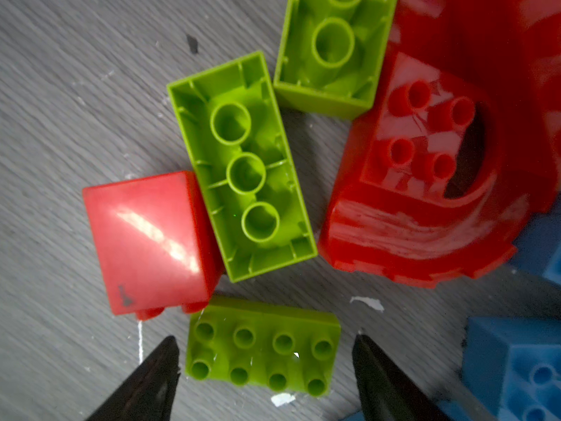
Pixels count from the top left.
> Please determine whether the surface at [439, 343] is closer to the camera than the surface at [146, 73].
No
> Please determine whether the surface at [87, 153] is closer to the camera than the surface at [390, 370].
No
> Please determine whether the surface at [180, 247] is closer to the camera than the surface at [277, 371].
Yes
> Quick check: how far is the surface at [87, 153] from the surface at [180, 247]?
0.064 meters
